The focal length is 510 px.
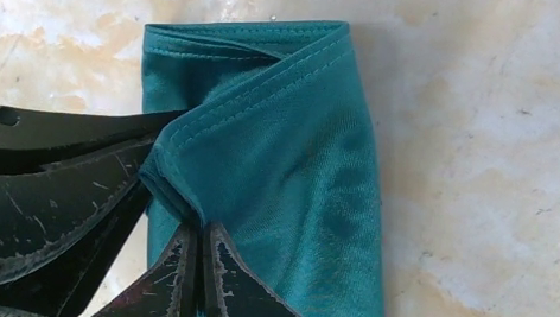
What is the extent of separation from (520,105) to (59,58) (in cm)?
17.7

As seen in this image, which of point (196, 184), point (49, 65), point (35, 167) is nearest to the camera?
point (35, 167)

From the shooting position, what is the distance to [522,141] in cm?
15.5

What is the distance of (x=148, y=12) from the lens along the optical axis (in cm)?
19.5

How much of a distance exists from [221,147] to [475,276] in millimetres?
88

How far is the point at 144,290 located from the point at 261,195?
0.071m

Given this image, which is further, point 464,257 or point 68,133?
point 464,257

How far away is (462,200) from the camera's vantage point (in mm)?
164

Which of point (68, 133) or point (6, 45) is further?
point (6, 45)

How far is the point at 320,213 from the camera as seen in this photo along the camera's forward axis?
16.8 cm

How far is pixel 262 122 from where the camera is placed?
15.4 cm

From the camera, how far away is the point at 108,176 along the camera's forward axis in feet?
0.406

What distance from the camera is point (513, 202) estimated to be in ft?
0.520

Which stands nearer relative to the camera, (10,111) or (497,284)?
(10,111)

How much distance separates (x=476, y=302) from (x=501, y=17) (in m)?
0.085

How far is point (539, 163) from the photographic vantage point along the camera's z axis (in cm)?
15.5

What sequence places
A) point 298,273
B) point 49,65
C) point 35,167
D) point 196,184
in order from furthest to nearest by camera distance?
point 49,65, point 298,273, point 196,184, point 35,167

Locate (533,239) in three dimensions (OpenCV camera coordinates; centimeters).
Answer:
(7.3, 2.3, 15.8)

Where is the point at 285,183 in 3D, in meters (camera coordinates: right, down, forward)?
(0.001, 0.008, 0.162)

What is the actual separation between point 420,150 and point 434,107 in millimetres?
14

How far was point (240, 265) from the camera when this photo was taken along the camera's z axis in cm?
10.7

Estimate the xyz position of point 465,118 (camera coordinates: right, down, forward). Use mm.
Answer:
(54, -12, 160)

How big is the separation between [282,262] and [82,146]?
77 mm
